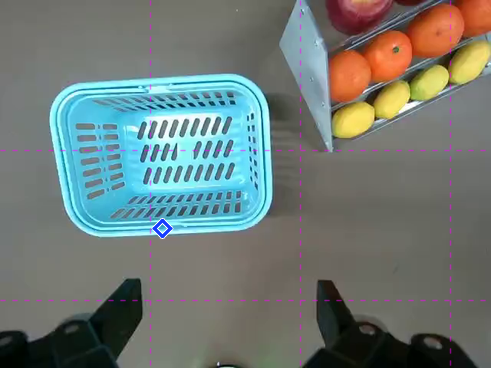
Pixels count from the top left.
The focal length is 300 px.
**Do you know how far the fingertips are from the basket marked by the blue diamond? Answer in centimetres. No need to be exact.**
Around 33 centimeters.

